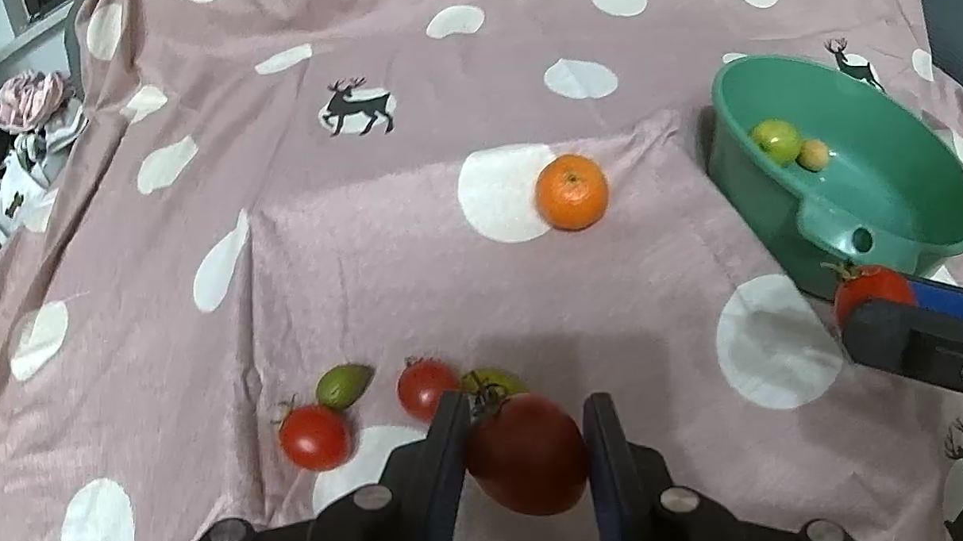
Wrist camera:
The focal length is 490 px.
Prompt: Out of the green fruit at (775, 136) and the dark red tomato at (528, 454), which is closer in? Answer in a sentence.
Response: The dark red tomato is nearer the lens.

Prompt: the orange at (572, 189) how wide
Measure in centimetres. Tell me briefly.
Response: Somewhere near 4.2 cm.

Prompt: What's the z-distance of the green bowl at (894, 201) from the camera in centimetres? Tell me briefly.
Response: Depth: 31.4 cm.

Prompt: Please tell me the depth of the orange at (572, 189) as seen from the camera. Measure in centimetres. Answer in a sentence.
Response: The orange at (572, 189) sits about 27.6 cm away.

